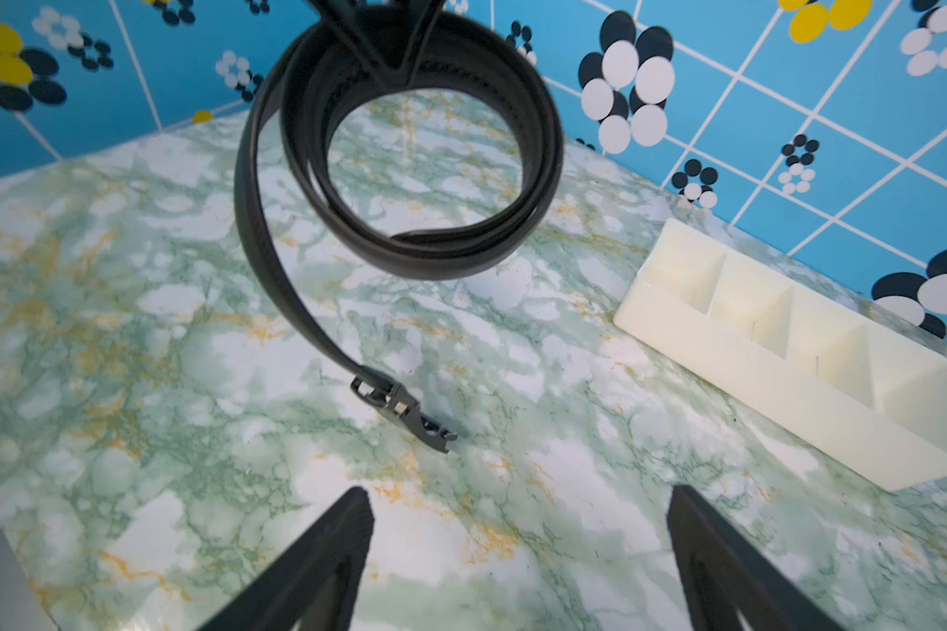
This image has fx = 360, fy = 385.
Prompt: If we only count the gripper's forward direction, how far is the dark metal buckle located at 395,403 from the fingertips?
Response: The approach depth from the fingertips to the dark metal buckle located at 395,403 is about 5.1in.

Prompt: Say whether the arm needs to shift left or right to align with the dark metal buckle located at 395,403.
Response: With the gripper as reference, the dark metal buckle located at 395,403 sits to the left.

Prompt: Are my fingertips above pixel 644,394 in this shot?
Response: No.

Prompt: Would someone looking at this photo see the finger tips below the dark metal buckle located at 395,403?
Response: Yes.

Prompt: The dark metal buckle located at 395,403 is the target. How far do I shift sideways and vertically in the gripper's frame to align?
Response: In the gripper's own frame, pointing the fingers straight at the dark metal buckle located at 395,403 calls for a shift of 3.2in to the left and 3.2in down.

